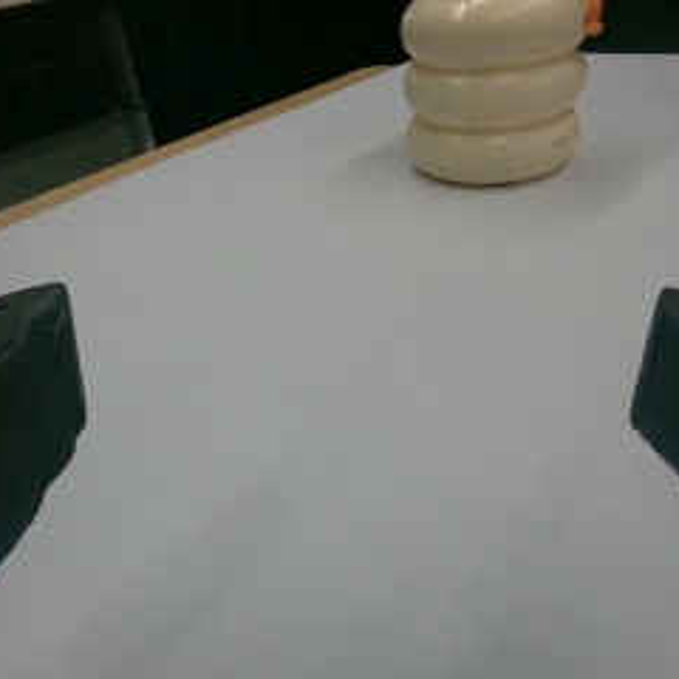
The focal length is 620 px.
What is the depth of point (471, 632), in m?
0.147
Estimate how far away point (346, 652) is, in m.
0.147
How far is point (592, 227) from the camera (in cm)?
31.0
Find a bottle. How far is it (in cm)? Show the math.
Location: (496, 74)
Edge pixels: (405, 91), (578, 91)
Size in the image = 578 - 405 = 173 px
Real size ≈ 9.5 cm
Depth = focal length · real size / size in the image = 620 · 9.5 / 173 = 34.0 cm
